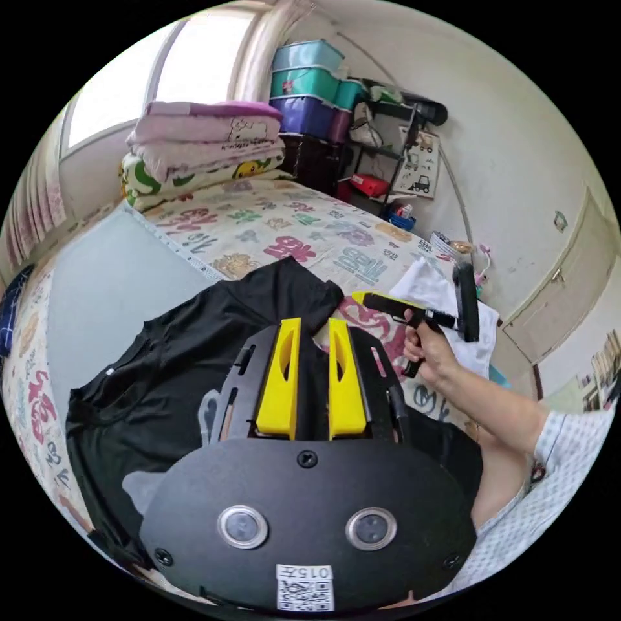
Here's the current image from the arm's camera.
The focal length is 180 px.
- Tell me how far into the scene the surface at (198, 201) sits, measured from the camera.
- 730 millimeters
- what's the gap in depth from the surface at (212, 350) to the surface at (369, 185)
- 1244 millimeters
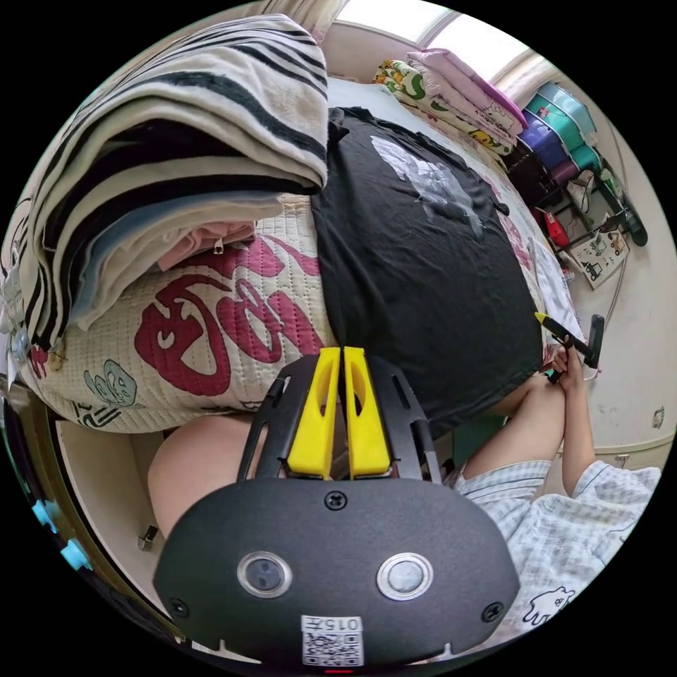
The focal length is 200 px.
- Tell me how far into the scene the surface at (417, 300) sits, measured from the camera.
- 256 millimeters
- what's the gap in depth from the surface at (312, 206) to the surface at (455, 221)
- 81 millimeters
